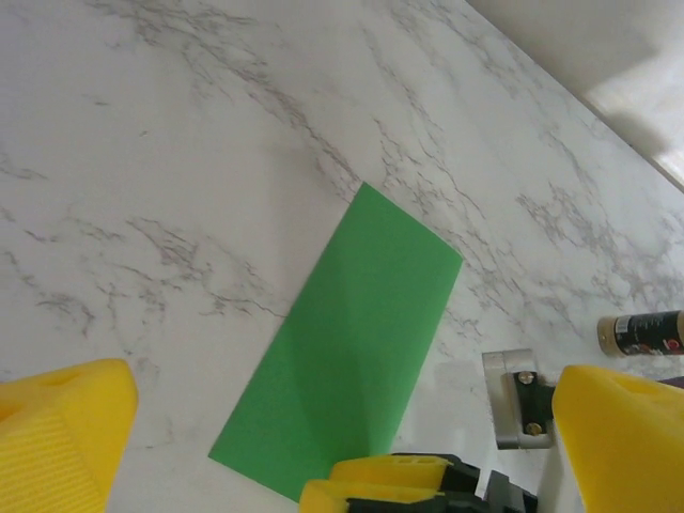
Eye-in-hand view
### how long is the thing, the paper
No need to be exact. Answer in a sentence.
The actual length of the paper is close to 198 mm.

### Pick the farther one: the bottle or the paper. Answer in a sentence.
Measured from the camera, the farther of the bottle and the paper is the bottle.

